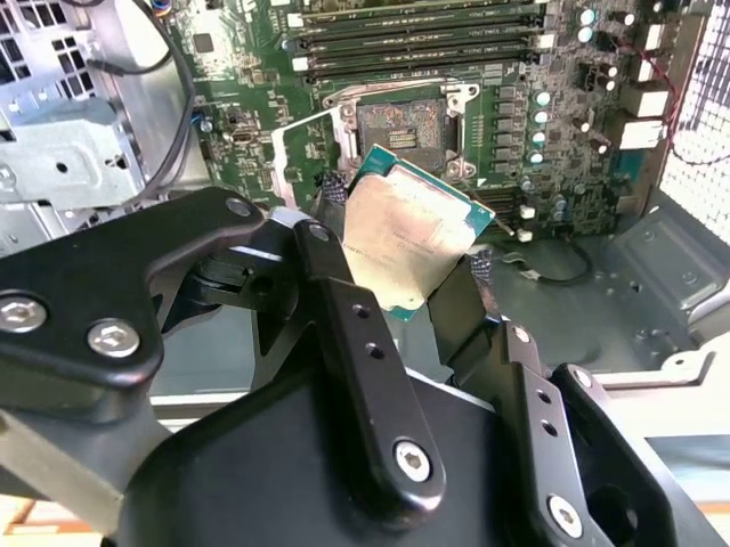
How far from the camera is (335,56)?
0.280 meters

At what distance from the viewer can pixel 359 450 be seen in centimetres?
6.2

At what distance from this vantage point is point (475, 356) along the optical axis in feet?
0.405

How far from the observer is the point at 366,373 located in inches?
2.84

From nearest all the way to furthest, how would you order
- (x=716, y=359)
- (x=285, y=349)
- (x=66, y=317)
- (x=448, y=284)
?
(x=66, y=317) < (x=285, y=349) < (x=448, y=284) < (x=716, y=359)

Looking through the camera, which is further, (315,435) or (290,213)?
(290,213)

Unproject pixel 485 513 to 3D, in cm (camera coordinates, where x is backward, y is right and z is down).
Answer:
(-6.8, 1.8, 3.7)

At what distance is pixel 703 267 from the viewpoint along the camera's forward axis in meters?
0.239

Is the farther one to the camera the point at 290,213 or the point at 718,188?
the point at 718,188

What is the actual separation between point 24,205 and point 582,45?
34.7cm

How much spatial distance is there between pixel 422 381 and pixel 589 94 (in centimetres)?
28.1

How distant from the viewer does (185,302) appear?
0.326ft

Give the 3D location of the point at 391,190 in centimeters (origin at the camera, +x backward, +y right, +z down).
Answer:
(-13.6, 0.9, -2.4)

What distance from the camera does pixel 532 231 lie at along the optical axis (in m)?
0.346

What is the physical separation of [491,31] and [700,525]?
0.271 m

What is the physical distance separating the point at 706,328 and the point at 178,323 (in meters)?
0.249

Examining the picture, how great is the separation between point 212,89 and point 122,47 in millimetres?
66

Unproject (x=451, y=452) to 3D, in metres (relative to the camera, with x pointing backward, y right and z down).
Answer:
(-0.075, 0.015, 0.030)

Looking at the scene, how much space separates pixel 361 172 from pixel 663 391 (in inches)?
8.22

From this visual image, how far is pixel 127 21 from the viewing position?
287mm

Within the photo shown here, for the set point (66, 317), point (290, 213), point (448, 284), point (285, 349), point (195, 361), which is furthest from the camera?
point (195, 361)

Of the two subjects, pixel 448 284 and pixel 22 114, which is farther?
pixel 22 114

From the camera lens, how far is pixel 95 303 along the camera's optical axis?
64mm
